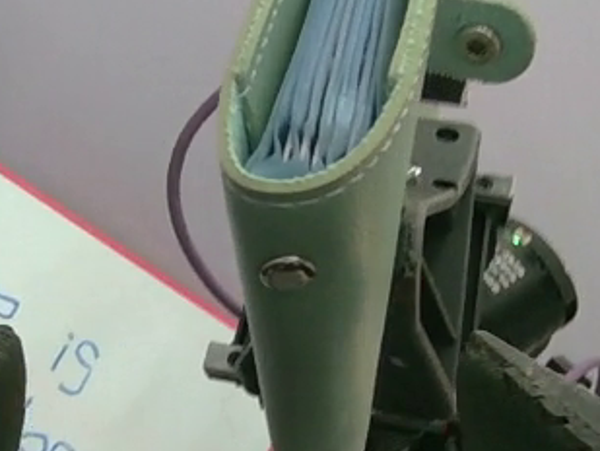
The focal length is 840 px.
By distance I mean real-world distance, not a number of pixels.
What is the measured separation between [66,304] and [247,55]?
2.154ft

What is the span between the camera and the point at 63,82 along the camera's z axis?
80.5 centimetres

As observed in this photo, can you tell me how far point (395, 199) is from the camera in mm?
111

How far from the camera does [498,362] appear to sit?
0.128m

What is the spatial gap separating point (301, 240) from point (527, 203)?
702 mm

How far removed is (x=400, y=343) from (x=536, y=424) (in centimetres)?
13.8

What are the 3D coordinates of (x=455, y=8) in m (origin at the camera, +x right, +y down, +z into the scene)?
(0.032, -0.045, 0.178)

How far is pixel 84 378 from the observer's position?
0.705m

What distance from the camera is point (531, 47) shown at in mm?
182

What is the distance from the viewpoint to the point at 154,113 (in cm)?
79.9

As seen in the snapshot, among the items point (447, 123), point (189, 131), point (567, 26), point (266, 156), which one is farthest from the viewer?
point (189, 131)

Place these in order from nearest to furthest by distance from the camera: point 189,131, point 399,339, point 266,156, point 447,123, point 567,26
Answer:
point 266,156 → point 399,339 → point 447,123 → point 567,26 → point 189,131

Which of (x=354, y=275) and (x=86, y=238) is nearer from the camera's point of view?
(x=354, y=275)

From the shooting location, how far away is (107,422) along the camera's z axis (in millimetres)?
697

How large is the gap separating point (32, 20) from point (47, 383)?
0.352 m

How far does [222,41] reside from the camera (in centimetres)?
78.3

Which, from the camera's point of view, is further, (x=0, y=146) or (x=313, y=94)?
(x=0, y=146)

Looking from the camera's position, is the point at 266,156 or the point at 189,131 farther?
the point at 189,131

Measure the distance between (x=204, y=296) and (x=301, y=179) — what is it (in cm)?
73.1

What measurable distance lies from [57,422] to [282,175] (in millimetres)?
640

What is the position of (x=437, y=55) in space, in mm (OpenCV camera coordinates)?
(30, -37, 188)

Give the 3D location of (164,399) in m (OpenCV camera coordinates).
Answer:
(-0.119, 0.152, 0.724)

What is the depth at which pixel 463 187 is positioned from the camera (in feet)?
0.866
